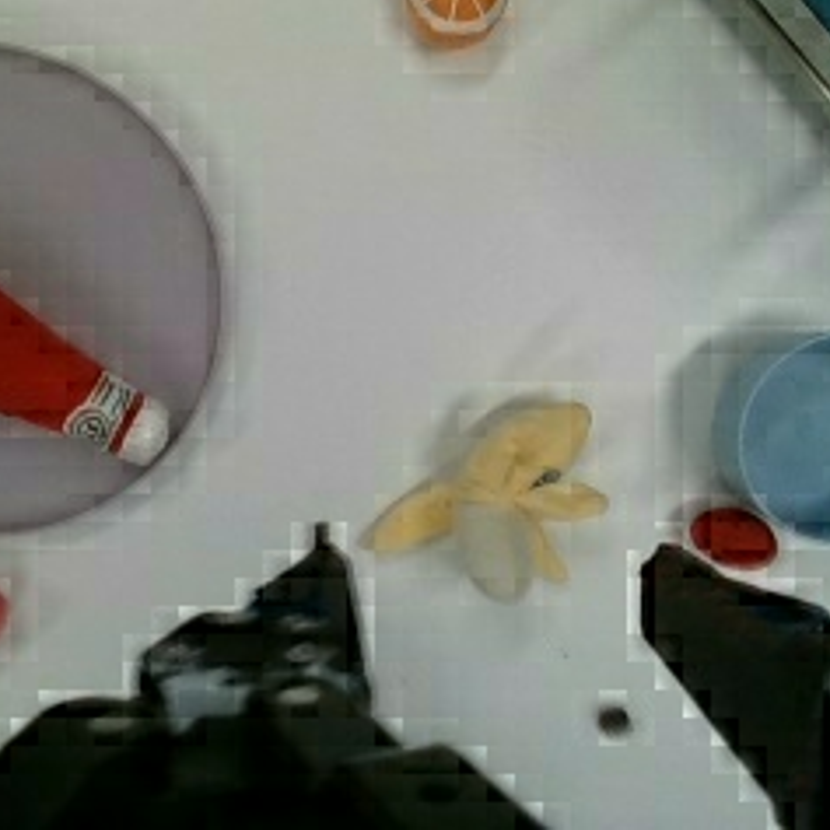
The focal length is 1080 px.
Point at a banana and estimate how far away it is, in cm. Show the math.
Location: (499, 499)
Edge pixels: (459, 457), (565, 574)
Apparent span = √((565 − 459)² + (574 − 457)²) = 158 px
True span ≈ 8.2 cm
Distance from the camera = focal length × true span / apparent span = 1080 × 8.2 / 158 = 56.1 cm
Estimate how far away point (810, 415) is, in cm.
56.2
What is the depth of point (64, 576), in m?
0.566
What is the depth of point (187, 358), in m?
0.558
